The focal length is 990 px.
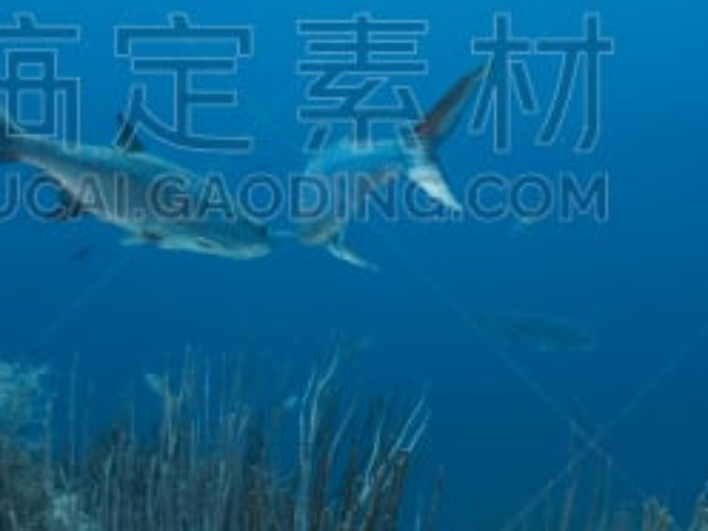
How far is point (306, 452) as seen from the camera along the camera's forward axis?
172 inches

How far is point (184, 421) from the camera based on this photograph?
468cm

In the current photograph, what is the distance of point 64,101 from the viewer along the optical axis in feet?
33.0

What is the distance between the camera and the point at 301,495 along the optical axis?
4459mm

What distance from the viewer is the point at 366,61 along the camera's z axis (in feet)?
34.7

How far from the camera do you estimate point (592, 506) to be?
477 cm

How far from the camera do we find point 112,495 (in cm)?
455
